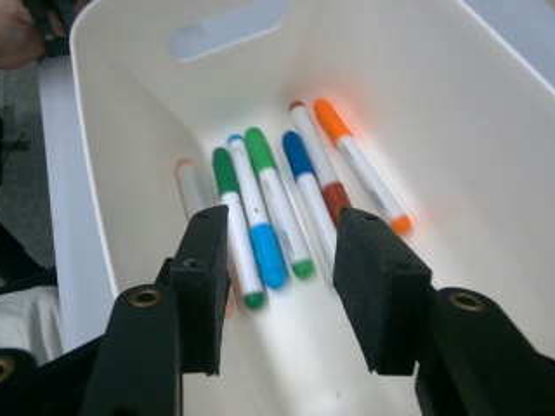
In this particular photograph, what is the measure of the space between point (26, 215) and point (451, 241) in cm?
120.7

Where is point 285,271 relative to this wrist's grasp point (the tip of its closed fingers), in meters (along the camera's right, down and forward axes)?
(0.006, 0.037, 0.151)

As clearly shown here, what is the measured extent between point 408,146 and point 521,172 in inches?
3.60

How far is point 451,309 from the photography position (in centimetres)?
6.8

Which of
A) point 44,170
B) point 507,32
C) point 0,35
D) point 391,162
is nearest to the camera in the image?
point 391,162

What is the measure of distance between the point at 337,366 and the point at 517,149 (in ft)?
0.530

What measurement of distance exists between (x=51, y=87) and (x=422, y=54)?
0.360 metres

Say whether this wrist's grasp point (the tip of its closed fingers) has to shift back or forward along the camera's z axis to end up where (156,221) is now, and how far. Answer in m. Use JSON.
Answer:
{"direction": "forward", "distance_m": 0.100}

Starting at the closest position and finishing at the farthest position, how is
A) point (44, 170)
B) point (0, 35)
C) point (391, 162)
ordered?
point (391, 162) < point (0, 35) < point (44, 170)

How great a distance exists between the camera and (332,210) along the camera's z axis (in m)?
0.279

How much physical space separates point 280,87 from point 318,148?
60 mm

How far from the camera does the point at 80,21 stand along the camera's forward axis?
0.636 feet

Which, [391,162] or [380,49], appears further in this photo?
[391,162]

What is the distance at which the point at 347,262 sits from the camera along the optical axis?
9.7 cm

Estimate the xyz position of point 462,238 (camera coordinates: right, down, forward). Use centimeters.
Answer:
(11.7, 1.9, 25.1)

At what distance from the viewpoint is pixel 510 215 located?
203 mm

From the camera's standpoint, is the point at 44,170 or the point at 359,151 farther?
the point at 44,170

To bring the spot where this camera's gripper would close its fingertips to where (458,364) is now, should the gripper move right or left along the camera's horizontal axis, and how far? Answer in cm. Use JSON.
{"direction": "right", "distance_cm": 2.8}

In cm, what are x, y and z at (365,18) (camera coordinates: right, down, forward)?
(5.7, -12.4, 25.1)

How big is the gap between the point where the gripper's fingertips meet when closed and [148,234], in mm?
97

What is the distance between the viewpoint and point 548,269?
189 millimetres

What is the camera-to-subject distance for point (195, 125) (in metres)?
0.309

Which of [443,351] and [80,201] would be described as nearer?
[443,351]

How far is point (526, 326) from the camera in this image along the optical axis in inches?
8.56

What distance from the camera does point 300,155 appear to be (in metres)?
0.300

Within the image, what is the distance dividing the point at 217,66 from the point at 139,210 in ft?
0.452

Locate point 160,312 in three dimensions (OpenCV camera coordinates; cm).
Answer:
(-2.0, 1.8, 6.3)
